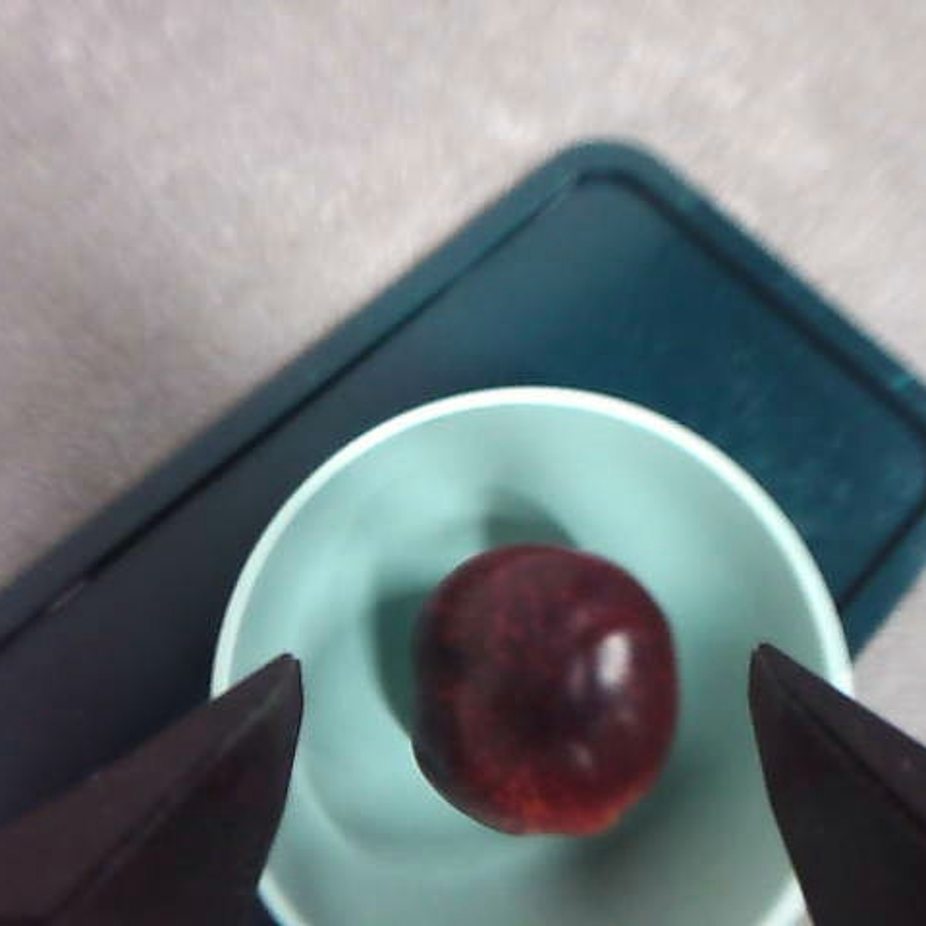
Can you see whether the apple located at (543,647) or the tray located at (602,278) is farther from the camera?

The tray.

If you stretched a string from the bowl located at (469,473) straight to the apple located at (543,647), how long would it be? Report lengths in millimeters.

52 millimeters.

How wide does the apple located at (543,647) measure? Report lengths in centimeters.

5.6 centimeters.

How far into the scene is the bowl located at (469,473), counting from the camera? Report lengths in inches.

8.3 inches.

